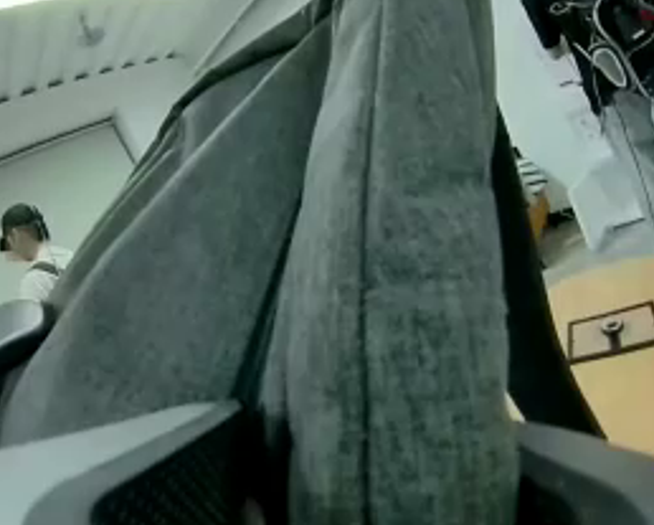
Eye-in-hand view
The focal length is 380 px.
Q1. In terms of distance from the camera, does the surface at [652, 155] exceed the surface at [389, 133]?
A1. Yes

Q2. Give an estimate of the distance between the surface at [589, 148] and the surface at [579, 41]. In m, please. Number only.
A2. 0.88

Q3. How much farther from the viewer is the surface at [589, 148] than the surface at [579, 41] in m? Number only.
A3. 0.69

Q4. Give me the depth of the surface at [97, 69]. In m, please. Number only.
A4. 2.43

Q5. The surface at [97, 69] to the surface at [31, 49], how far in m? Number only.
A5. 0.68

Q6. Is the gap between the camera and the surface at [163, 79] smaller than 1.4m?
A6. No

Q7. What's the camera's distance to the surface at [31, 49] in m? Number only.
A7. 1.78

